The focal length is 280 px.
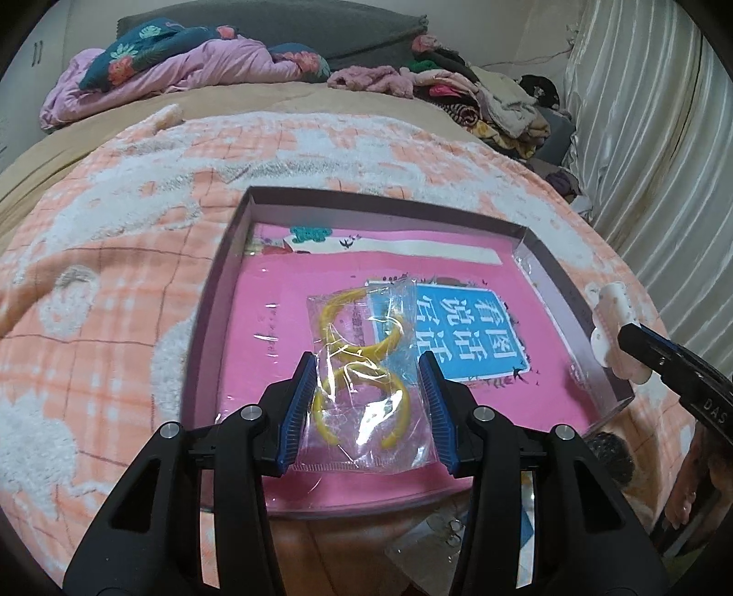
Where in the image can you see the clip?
[612,321]

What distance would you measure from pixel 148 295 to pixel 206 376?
9.0 cm

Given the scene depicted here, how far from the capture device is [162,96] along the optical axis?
722 millimetres

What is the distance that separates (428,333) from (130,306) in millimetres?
211

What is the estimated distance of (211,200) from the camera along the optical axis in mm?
241

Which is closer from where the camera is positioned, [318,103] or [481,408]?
[481,408]

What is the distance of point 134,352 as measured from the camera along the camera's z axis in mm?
128

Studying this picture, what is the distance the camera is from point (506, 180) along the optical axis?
1.719ft

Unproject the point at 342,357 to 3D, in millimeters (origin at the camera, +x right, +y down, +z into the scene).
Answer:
(-10, 28, 119)

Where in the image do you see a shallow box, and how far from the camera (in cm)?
(220, 271), 15.4 cm

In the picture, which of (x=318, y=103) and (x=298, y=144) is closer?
(x=298, y=144)

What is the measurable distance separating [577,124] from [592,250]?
1.616m

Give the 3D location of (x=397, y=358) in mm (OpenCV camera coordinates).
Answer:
(14, 29, 119)

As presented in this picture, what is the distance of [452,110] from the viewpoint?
1.254 meters

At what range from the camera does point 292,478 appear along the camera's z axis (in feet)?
0.362

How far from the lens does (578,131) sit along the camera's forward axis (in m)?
1.219

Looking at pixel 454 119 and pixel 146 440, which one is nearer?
pixel 146 440

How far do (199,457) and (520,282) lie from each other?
303 millimetres

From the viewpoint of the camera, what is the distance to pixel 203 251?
196 mm
